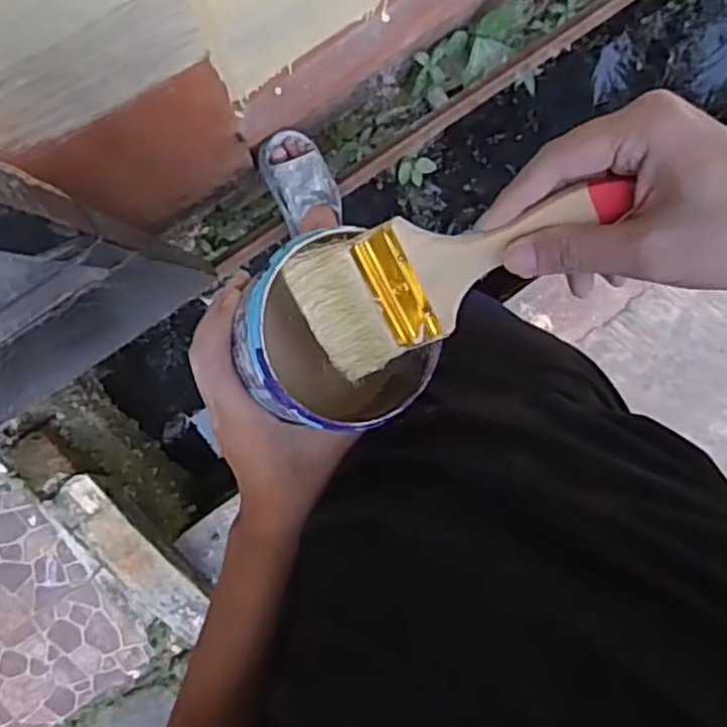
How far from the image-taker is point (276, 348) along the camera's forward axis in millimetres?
451

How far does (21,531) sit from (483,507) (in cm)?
129.2

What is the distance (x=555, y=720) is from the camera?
24.4cm

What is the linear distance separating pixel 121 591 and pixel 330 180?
88.5cm

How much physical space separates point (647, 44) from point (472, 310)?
4.408ft

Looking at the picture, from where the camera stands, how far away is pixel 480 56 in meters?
1.429

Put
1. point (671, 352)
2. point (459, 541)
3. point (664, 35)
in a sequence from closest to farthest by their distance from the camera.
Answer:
point (459, 541), point (671, 352), point (664, 35)

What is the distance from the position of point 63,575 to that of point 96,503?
0.626 feet

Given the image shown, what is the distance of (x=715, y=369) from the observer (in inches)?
58.15

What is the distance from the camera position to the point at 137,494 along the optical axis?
144.3 centimetres

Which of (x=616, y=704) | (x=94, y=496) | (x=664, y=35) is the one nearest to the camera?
(x=616, y=704)

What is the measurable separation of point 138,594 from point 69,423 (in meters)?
0.357

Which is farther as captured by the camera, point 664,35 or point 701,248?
point 664,35

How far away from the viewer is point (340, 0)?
37.37 inches

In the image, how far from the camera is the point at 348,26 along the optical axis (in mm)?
1043

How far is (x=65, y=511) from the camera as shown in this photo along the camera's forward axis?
1.342 metres

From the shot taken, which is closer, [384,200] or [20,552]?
[20,552]

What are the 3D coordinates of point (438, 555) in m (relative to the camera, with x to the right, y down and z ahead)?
(0.034, 0.087, 0.328)

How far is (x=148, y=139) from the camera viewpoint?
870mm

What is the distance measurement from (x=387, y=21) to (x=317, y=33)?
0.415ft

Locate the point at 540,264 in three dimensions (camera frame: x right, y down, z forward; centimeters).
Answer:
(8.4, -4.7, 34.4)

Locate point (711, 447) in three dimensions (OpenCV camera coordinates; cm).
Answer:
(74.1, 17.9, 154.5)

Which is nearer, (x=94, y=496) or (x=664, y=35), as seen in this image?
(x=94, y=496)
